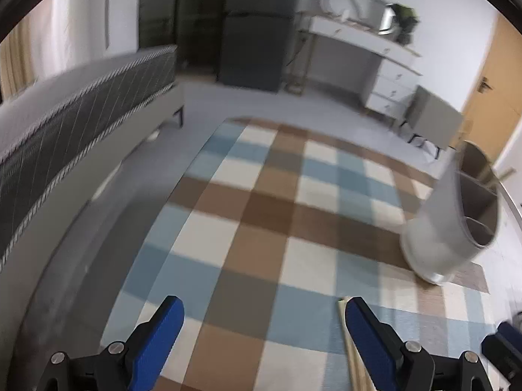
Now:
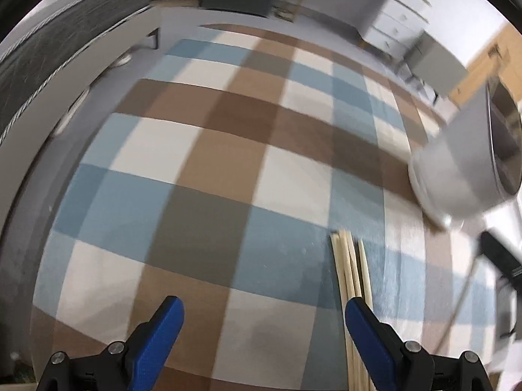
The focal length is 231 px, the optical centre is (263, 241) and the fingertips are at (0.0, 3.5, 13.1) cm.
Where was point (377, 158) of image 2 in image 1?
[374, 236]
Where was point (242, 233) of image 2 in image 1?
[272, 303]
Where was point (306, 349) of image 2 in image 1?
[322, 383]
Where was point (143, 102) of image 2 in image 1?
[190, 196]
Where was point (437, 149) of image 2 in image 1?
[419, 220]
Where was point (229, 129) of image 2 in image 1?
[259, 224]
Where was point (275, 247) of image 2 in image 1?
[296, 312]
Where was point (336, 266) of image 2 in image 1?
[342, 324]
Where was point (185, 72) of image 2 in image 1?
[220, 169]
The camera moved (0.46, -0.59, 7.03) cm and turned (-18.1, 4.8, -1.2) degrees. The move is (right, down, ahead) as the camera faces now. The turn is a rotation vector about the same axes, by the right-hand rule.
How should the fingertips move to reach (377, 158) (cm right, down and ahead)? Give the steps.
Match in image 1: (374, 236)
Lens distortion: too large to triangulate
Estimated depth ≈ 22.5 cm
Right of the camera ≈ 12.8 cm
Down from the camera ≈ -9.3 cm
From the fingertips = (right, down, depth) - fingertips = (12.8, -9.3, 22.5) - (0.0, 3.5, 13.1) = (12.8, -12.8, 9.4) cm
Is that point where the fingertips would close? no
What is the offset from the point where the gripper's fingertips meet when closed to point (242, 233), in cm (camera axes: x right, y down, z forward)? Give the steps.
Match in image 1: (272, 303)
Lens distortion: too large to triangulate
Estimated depth ≈ 16.4 cm
Right of the camera = (x - centre x) · depth / focal length = (242 - 263) · 16.4 / 231 = -1.5 cm
Down from the camera = (y - centre y) · depth / focal length = (233 - 241) · 16.4 / 231 = -0.6 cm
From the fingertips = (right, down, depth) - fingertips = (-1.5, -0.6, 16.4) - (0.0, 3.5, 13.1) = (-1.5, -4.1, 3.3) cm
Is that point where the fingertips would close? no
